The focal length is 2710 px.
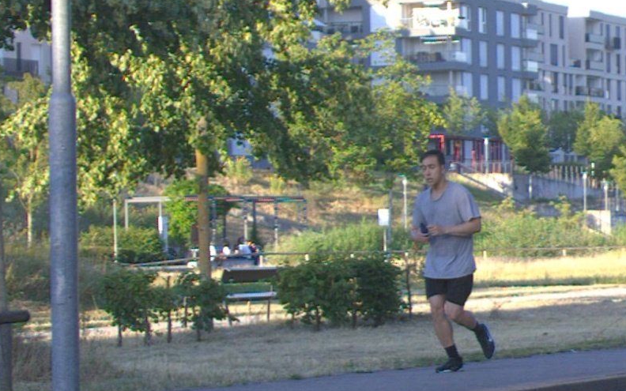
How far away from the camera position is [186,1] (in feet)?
64.4

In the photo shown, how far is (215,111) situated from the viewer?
101 ft

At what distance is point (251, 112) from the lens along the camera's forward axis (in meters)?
32.0

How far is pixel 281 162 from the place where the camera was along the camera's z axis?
32.5m

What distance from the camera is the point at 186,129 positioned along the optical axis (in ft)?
106

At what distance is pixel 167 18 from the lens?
64.7 feet

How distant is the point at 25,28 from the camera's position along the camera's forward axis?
65.1 ft

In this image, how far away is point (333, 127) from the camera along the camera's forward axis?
32490 mm
